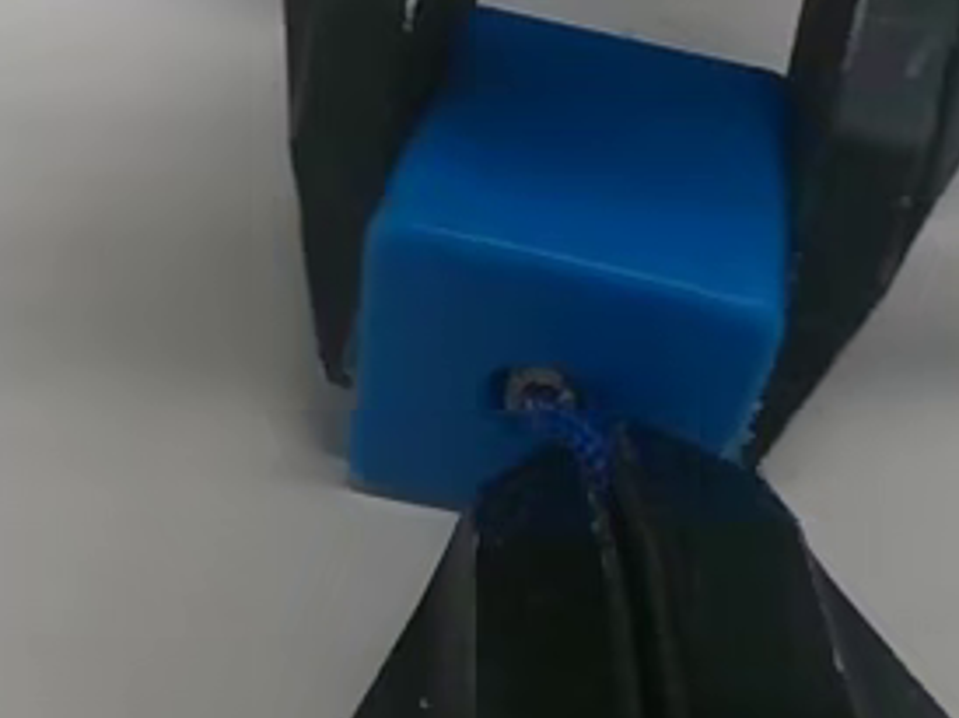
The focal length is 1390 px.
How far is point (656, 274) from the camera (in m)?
0.094
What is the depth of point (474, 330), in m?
0.099
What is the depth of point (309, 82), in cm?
10.3
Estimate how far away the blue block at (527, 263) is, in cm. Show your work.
Real span ≈ 2.9 cm
Opposite edges: (365, 248), (787, 289)
Span in the image = √((787 - 365)² + (289 - 248)²) = 424 px
Distance = focal length · real span / span in the image = 1390 · 2.9 / 424 = 9.5 cm
